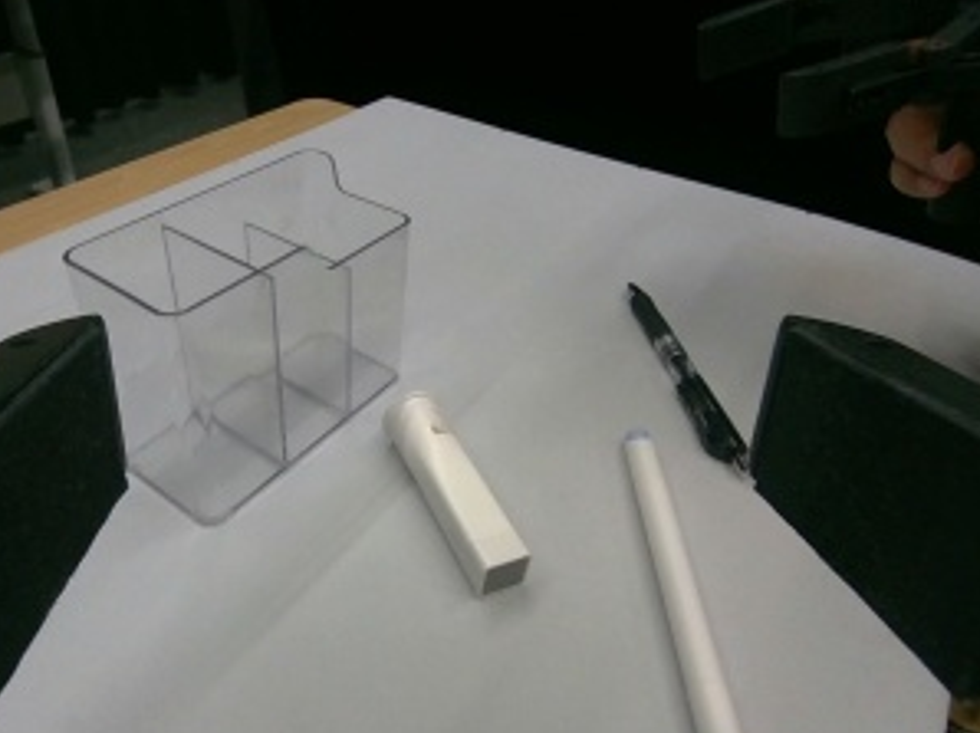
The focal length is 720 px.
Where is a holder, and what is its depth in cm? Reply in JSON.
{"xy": [241, 287], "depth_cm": 23.5}
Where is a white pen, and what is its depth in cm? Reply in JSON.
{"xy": [698, 665], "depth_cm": 23.1}
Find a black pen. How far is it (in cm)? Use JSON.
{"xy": [718, 435], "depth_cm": 31.8}
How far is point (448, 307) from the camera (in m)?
0.41
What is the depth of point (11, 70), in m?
1.77
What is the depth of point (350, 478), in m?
0.31
